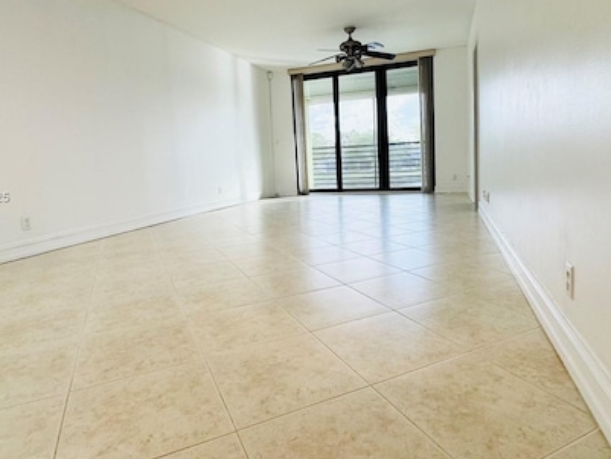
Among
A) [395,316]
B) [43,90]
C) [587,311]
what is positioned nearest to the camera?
[587,311]

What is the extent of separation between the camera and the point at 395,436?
3.52 ft

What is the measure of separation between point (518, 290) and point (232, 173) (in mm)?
5238

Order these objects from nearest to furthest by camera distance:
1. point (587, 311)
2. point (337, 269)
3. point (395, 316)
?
point (587, 311) < point (395, 316) < point (337, 269)

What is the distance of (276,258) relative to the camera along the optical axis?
9.79 feet

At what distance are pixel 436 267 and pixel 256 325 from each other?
1300 mm

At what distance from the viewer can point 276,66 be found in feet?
24.4

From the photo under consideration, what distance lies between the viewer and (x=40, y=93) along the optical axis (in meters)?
3.38

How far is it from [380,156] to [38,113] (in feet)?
18.7

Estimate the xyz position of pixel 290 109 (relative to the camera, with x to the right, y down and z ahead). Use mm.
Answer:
(-327, -2507, 7759)

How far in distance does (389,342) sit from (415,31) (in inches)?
214

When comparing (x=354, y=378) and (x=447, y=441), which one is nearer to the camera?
(x=447, y=441)

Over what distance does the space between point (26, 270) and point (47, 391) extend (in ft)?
6.65

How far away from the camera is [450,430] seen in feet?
3.57

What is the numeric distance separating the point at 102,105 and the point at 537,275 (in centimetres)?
420

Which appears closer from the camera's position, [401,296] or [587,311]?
[587,311]

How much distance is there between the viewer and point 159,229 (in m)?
4.54

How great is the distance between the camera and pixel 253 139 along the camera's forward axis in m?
7.24

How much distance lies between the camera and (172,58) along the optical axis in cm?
503

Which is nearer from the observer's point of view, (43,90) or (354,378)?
(354,378)

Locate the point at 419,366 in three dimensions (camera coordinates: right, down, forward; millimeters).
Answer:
(394, 467, 1394)

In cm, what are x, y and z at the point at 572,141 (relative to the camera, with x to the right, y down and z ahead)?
(88, -30, 128)

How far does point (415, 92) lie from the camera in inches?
284
